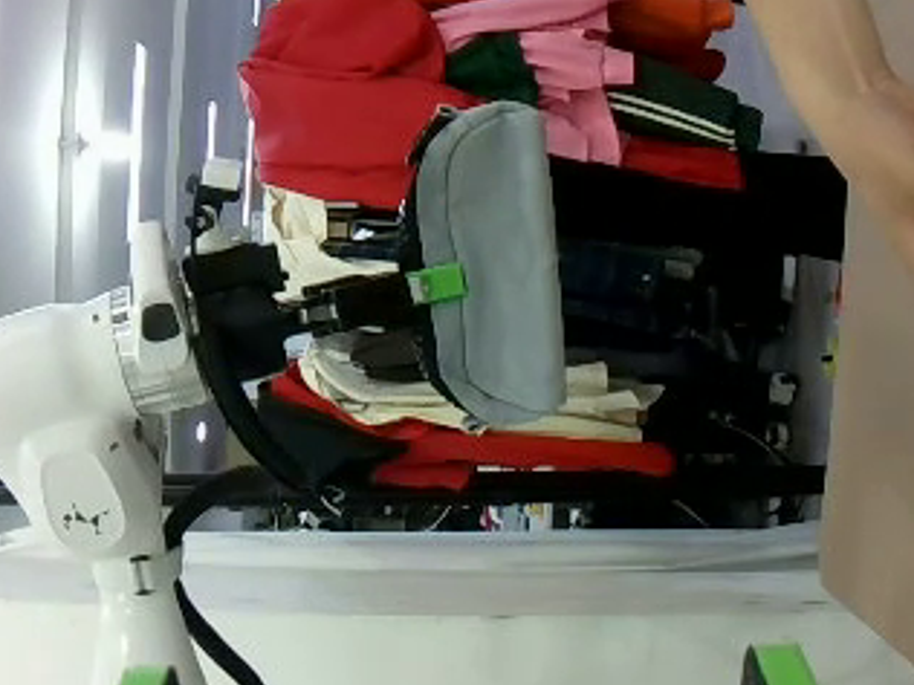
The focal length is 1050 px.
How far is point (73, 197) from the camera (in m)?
3.878
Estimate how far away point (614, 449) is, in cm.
200.3
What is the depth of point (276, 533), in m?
2.346
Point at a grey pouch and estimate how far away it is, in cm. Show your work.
Location: (481, 200)
Edge pixels: (471, 112), (505, 425)
Apparent size = √((505 - 471)² + (425 - 112)²) = 315 px
Physical size ≈ 21.1 cm
Distance = focal length × physical size / apparent size = 1050 × 21.1 / 315 = 70.3 cm
